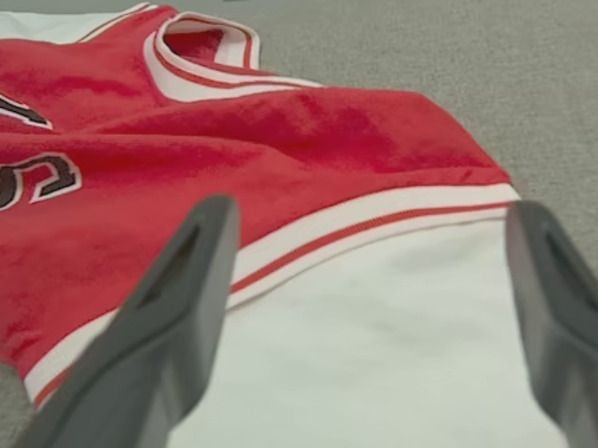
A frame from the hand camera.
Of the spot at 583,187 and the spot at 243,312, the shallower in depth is the spot at 243,312.
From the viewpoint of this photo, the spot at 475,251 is 20.4 cm away.
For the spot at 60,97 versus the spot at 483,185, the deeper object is the spot at 60,97.
